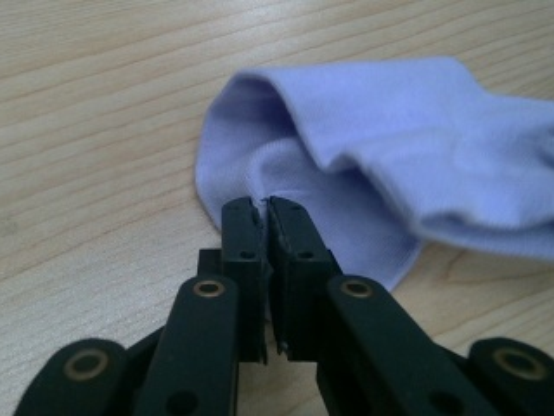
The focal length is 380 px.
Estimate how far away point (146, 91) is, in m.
0.140
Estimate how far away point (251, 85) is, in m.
0.102
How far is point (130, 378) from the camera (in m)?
0.058
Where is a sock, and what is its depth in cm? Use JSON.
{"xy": [416, 158], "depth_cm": 9.1}
